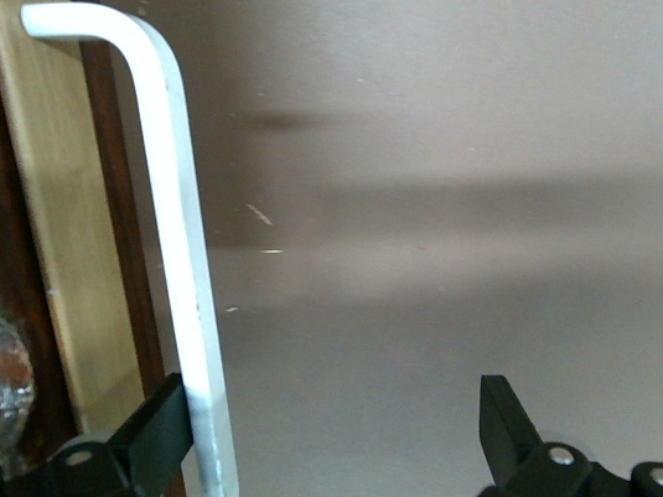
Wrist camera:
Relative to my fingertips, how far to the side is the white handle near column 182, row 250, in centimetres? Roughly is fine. left 4
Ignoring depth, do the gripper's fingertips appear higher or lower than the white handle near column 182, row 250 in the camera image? lower
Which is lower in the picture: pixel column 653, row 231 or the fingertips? the fingertips
